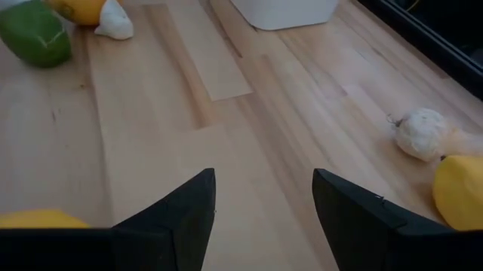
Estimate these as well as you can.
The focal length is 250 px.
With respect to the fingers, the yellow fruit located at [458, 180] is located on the right.
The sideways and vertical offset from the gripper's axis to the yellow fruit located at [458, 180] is 0.137 metres right and 0.031 metres down.
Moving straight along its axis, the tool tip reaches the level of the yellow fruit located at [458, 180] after 0.051 metres.
